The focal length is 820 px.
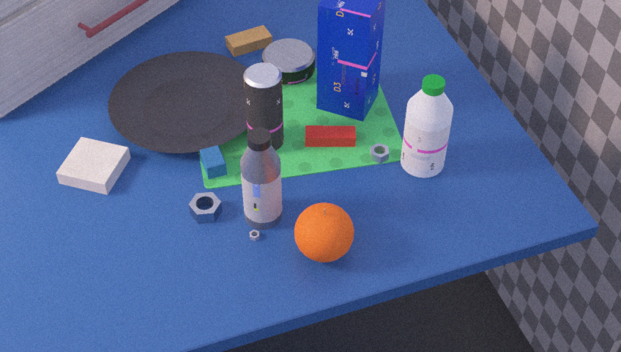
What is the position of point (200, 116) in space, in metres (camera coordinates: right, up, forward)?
(-0.169, 0.090, 1.263)

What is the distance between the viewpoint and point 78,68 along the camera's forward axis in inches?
53.15

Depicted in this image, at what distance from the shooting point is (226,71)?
4.344 feet

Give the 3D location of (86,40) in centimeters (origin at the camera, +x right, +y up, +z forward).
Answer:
(-35.9, 21.7, 132.3)

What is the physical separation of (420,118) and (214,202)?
0.301 meters

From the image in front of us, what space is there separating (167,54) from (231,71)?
113 mm

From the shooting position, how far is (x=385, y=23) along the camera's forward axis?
1438 mm

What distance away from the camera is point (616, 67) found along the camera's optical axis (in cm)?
121.8

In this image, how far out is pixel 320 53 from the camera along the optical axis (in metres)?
1.200

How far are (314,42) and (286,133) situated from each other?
22.9 centimetres

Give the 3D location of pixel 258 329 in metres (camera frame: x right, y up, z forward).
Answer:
(-0.063, -0.189, 1.013)

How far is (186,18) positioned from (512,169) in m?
0.627

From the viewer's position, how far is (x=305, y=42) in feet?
4.393

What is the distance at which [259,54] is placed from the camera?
1.377 metres

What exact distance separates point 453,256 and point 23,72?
0.694 meters

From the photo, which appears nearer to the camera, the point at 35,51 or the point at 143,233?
the point at 143,233

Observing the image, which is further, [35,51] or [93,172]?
[35,51]

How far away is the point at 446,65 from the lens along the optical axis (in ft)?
4.459

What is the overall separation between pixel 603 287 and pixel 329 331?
0.587m

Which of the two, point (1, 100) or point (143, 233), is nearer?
point (143, 233)

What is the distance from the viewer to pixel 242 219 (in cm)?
113.1
